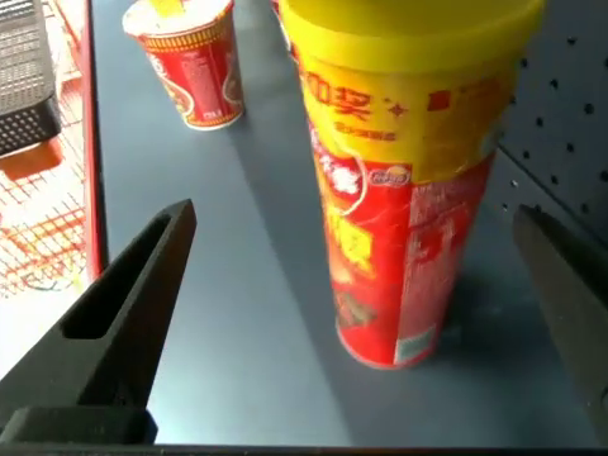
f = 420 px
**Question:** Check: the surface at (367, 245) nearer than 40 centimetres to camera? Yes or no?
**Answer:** yes

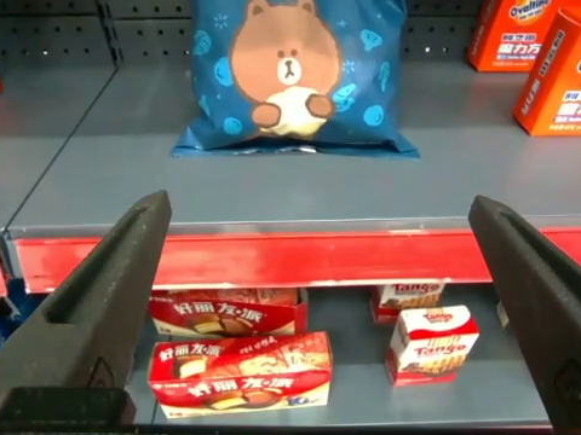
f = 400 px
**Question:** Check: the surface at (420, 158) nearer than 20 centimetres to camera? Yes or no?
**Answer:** no

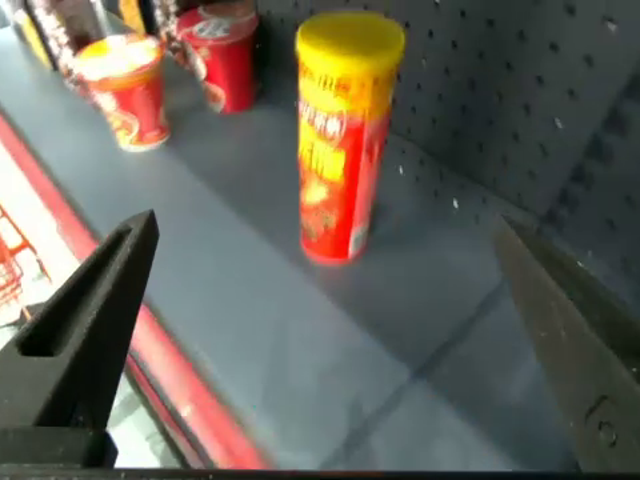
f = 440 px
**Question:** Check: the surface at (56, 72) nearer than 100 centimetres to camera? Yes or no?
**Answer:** yes

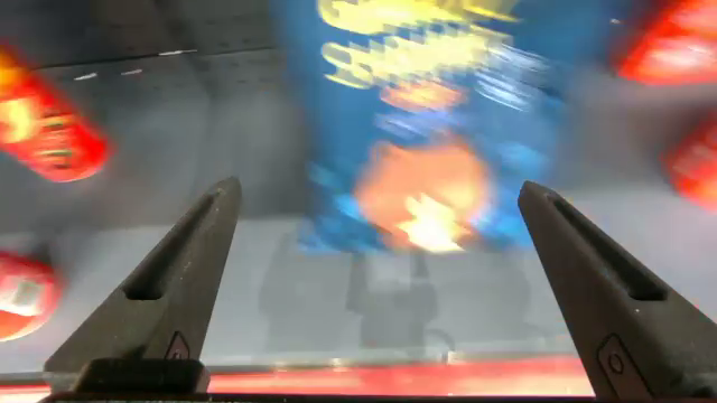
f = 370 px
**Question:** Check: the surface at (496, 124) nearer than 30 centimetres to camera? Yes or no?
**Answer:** yes

